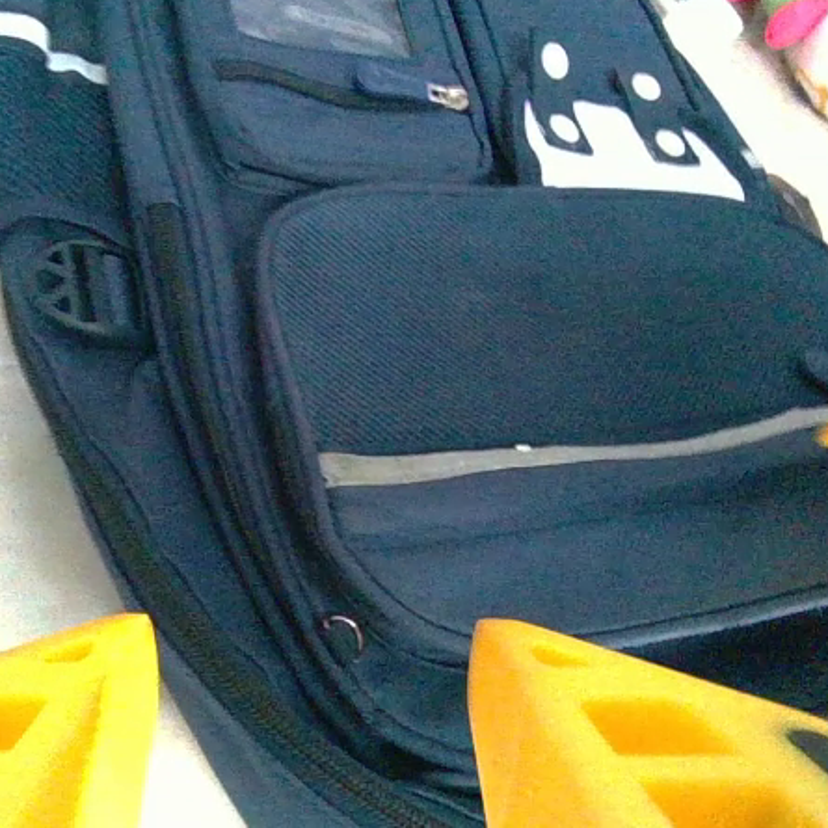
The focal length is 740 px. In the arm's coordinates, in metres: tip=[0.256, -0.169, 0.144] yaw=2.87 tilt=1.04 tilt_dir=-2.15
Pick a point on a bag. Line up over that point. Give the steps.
Bag: pixel (425, 320)
Where the gripper would land: (87, 727)
Error right in the image ≈ 0.072 m
Error up in the image ≈ 0.114 m
Image right, in the arm's axes = (cos(yaw), sin(yaw)) = (cos(2.87), sin(2.87)) = (-0.963, 0.268)
Image up, in the arm's axes = (-sin(yaw), cos(yaw)) = (-0.268, -0.963)
Move = error right * image right + error up * image up = 0.072 * (-0.963, 0.268) + 0.114 * (-0.268, -0.963) = (-0.100, -0.090) m
Target = tip + move = (0.256, -0.169) + (-0.100, -0.090) = (0.156, -0.259) m
Length of the move = sqrt((-0.100)^2 + (-0.090)^2) = 0.135 m
Lined up before the move (within 0.02 m)? 0.135 >= 0.02, so no
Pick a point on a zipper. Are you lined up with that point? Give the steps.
Zipper: pixel (384, 88)
Where the gripper would land: (87, 727)
Error right in the image ≈ 0.065 m
Error up in the image ≈ 0.222 m
Image right, in the arm's axes = (cos(yaw), sin(yaw)) = (cos(2.87), sin(2.87)) = (-0.963, 0.268)
Image up, in the arm's axes = (-sin(yaw), cos(yaw)) = (-0.268, -0.963)
Move = error right * image right + error up * image up = 0.065 * (-0.963, 0.268) + 0.222 * (-0.268, -0.963) = (-0.122, -0.196) m
Target = tip + move = (0.256, -0.169) + (-0.122, -0.196) = (0.134, -0.365) m
Length of the move = sqrt((-0.122)^2 + (-0.196)^2) = 0.231 m
Lined up (within 0.02 m)? 0.231 >= 0.02, so no
